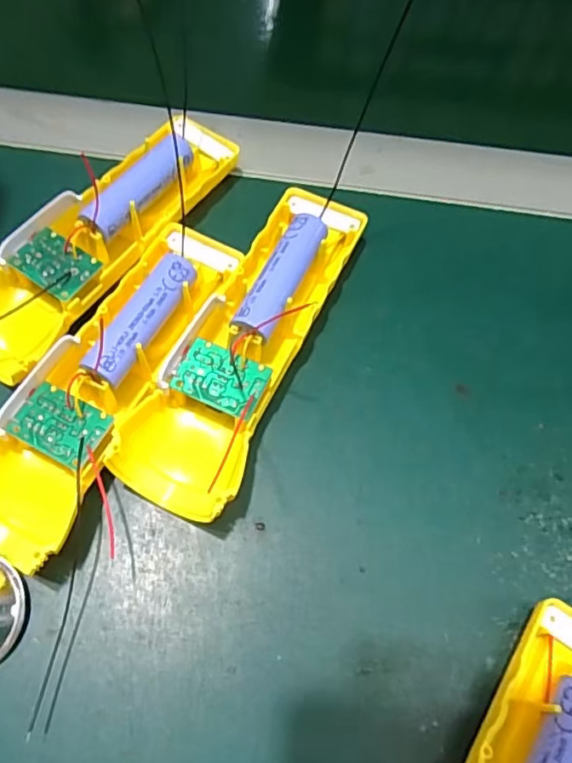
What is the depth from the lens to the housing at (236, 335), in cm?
25.9
